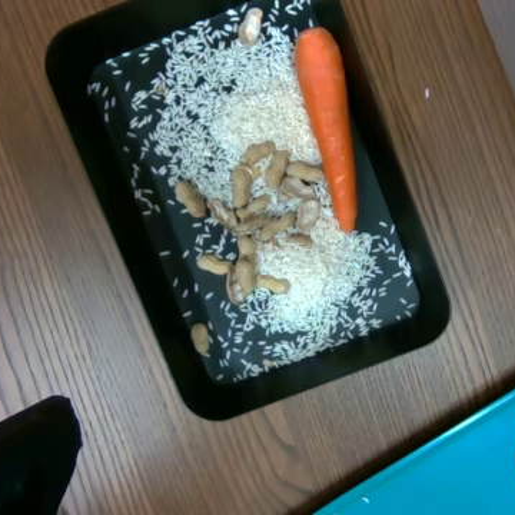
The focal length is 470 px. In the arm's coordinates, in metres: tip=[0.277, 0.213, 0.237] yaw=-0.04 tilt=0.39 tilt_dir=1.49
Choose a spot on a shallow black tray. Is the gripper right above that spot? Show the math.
Shallow black tray: at (135, 22)
Going straight down, the gripper lands at: (292, 283)
Error right in the picture ≈ -0.105 m
Error up in the picture ≈ 0.174 m
Picture right, in the arm's axes = (cos(yaw), sin(yaw)) = (cos(-0.04), sin(-0.04)) = (0.999, -0.040)
Picture up, in the arm's axes = (-sin(yaw), cos(yaw)) = (0.040, 0.999)
Move = error right × picture right + error up × picture up = -0.105 × (0.999, -0.040) + 0.174 × (0.040, 0.999) = (-0.098, 0.178) m
Target = tip + move = (0.277, 0.213) + (-0.098, 0.178) = (0.179, 0.391) m
Length of the move = √((-0.098)² + 0.178²) = 0.203 m
Lined up (within 0.02 m)? 0.203 ≥ 0.02, so no
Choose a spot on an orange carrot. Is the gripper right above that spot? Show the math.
Orange carrot: at (319, 63)
Going straight down, the gripper lands at: (292, 283)
Error right in the picture ≈ 0.015 m
Error up in the picture ≈ 0.144 m
Picture right, in the arm's axes = (cos(yaw), sin(yaw)) = (cos(-0.04), sin(-0.04)) = (0.999, -0.040)
Picture up, in the arm's axes = (-sin(yaw), cos(yaw)) = (0.040, 0.999)
Move = error right × picture right + error up × picture up = 0.015 × (0.999, -0.040) + 0.144 × (0.040, 0.999) = (0.021, 0.143) m
Target = tip + move = (0.277, 0.213) + (0.021, 0.143) = (0.298, 0.356) m
Length of the move = √(0.021² + 0.143²) = 0.145 m
Lined up (within 0.02 m)? 0.145 ≥ 0.02, so no
